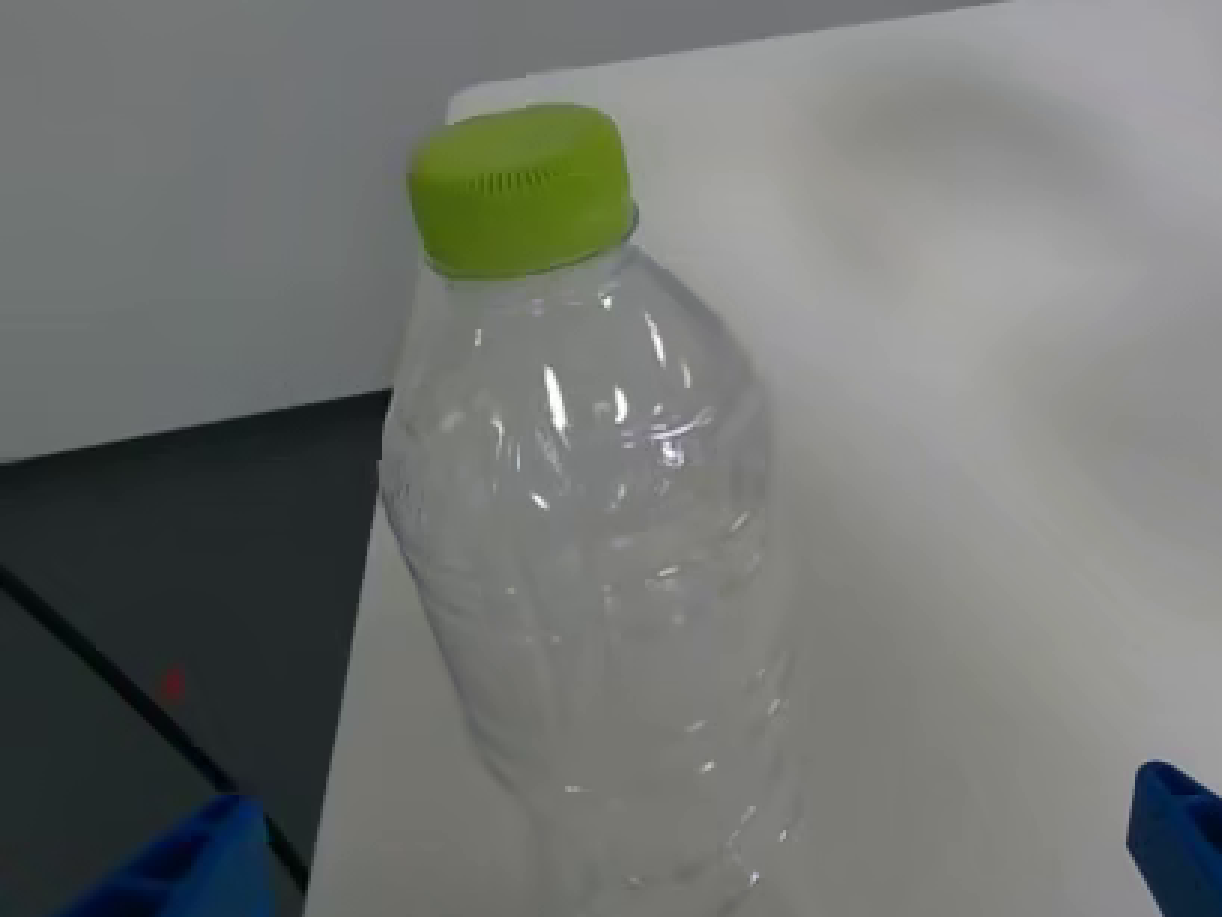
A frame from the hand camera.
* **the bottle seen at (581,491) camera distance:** 0.17 meters
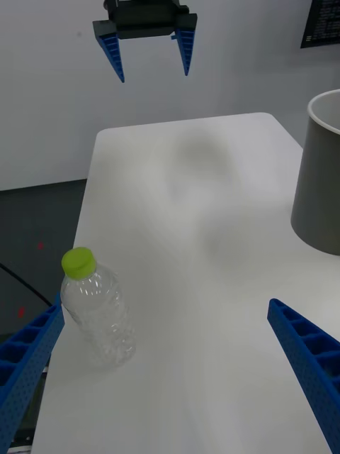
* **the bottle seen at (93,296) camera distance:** 0.28 meters
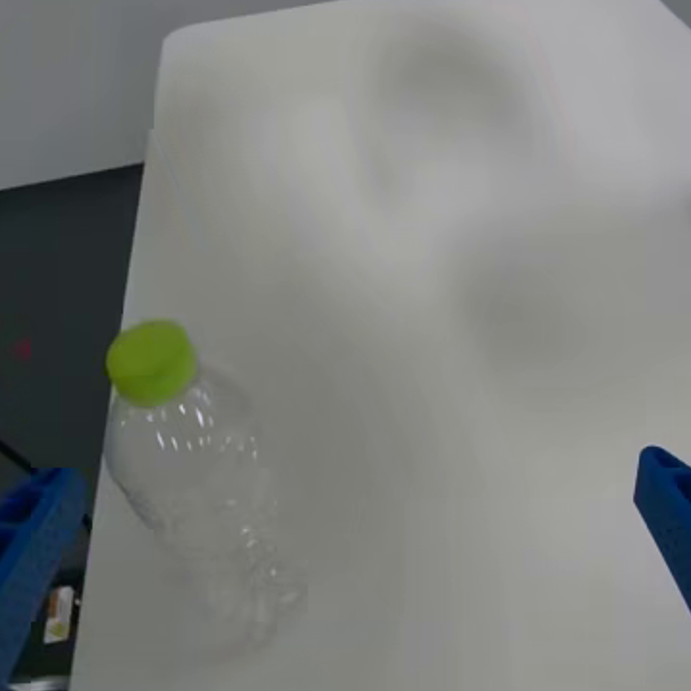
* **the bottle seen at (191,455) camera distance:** 0.29 meters
